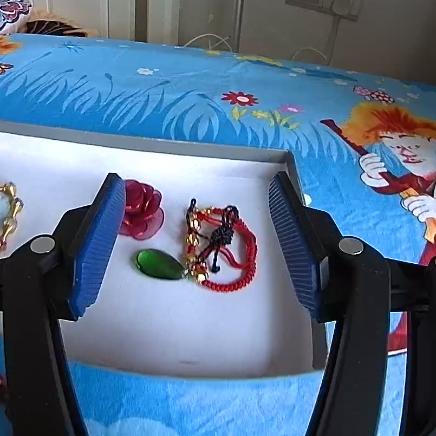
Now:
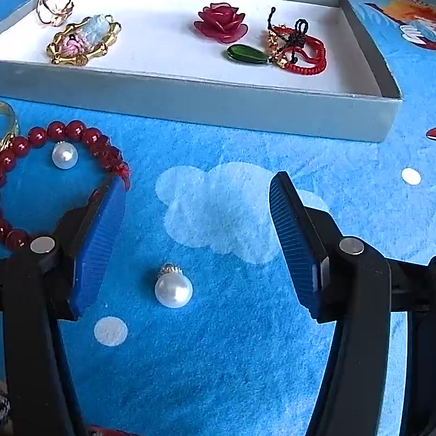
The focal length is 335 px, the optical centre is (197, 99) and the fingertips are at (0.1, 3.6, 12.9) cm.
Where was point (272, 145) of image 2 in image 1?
[175, 398]
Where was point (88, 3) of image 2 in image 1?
out of view
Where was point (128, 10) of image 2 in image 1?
[34, 168]
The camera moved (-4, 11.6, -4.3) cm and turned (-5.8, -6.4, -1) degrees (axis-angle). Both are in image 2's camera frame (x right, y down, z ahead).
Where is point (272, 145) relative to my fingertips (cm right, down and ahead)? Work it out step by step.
Match in image 1: (175, 398)
Lens distortion: too large to triangulate
Depth ~ 18.0 cm
Right of the camera = (x - centre x) * depth / focal length = (272 - 197) * 18.0 / 335 = 4.0 cm
Down from the camera = (y - centre y) * depth / focal length = (145 - 99) * 18.0 / 335 = 2.5 cm
From the fingertips = (right, down, depth) - fingertips = (4.0, 2.5, 18.0) - (0.1, 3.6, 12.9) = (3.9, -1.1, 5.1) cm
Between the fingers? no
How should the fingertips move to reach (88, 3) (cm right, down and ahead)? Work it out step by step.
Match in image 1: out of view, so can't triangulate
Depth ~ 32.3 cm
Right of the camera ~ -11.3 cm
Down from the camera ~ -9.9 cm
From the fingertips = (right, down, depth) - fingertips = (-11.3, -9.9, 32.3) - (0.1, 3.6, 12.9) = (-11.4, -13.5, 19.4) cm
Between the fingers? no
